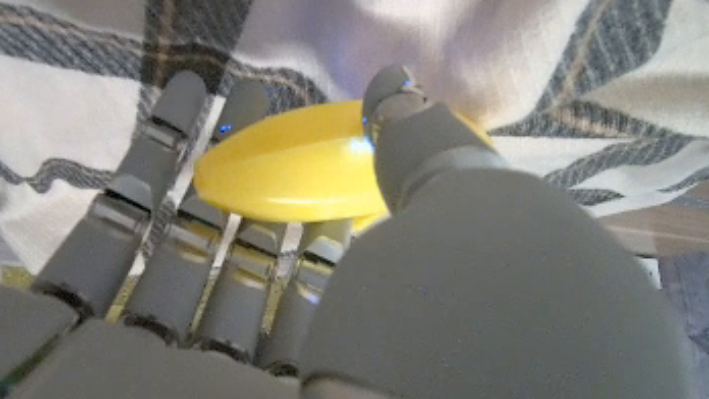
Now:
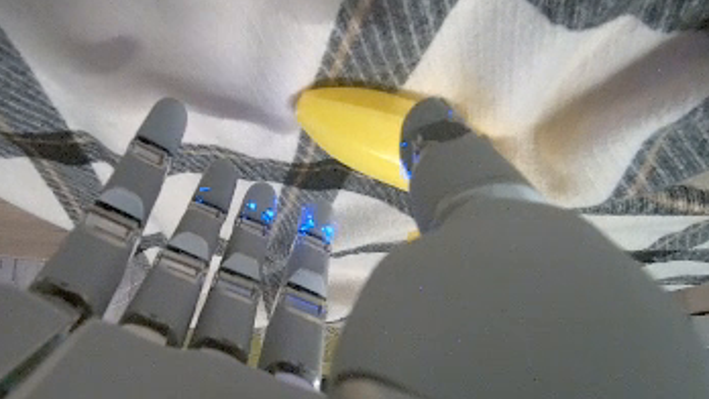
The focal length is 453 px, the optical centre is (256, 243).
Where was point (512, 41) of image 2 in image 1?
out of view
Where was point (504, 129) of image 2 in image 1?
[412, 6]
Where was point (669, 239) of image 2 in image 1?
[553, 176]
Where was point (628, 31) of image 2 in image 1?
out of view
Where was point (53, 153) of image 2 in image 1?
out of view
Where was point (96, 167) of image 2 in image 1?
out of view
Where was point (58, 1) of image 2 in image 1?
out of view
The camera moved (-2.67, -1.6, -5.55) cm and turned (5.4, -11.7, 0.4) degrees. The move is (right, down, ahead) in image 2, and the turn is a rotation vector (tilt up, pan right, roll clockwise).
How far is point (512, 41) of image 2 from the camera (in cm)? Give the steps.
Same point in image 1: out of view, so can't triangulate
Depth by eye ≈ 16.0 cm
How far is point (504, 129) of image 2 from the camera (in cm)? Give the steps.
Same point in image 1: (412, 6)
Lens distortion: small, but non-square pixels can throw off triangulation
Depth by eye ≈ 21.4 cm
